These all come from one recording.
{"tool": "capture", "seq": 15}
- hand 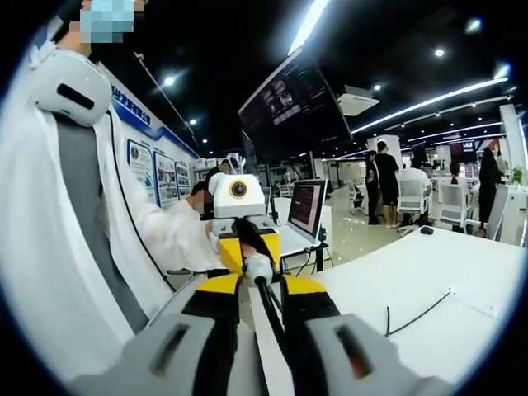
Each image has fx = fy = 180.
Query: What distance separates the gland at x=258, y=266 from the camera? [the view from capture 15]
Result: roughly 13 cm
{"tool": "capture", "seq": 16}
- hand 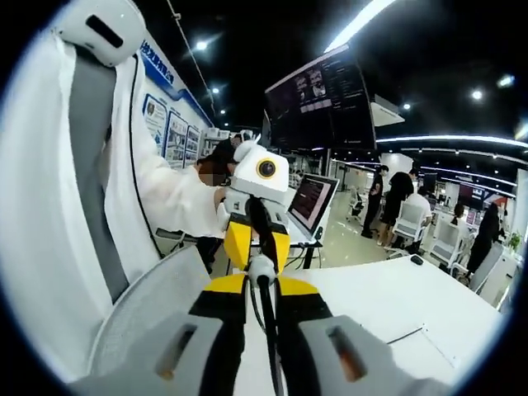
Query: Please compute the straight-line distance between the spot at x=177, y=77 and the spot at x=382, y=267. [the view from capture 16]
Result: roughly 327 cm
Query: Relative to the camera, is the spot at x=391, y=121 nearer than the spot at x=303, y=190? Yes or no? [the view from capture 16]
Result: no
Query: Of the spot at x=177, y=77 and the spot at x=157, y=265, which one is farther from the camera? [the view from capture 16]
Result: the spot at x=177, y=77
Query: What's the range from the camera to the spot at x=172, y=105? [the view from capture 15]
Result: roughly 249 cm
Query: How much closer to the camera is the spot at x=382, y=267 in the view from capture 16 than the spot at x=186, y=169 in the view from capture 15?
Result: 305 cm
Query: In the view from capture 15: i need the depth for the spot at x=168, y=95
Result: roughly 219 cm
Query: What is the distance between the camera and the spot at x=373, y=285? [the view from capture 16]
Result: roughly 54 cm
